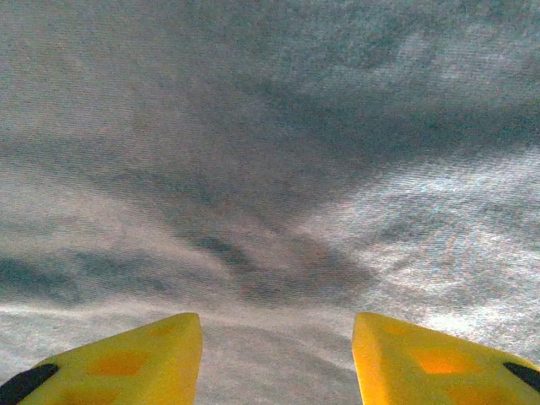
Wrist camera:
Measured from the camera, the point at x=326, y=189 is 4.3 in away.
Measured from the camera, the point at x=175, y=119 is 4.2 in away.
Measured from the camera, the point at x=421, y=345 is 2.8 in away.
Measured from the camera, the point at x=110, y=370 is 2.8 in away.
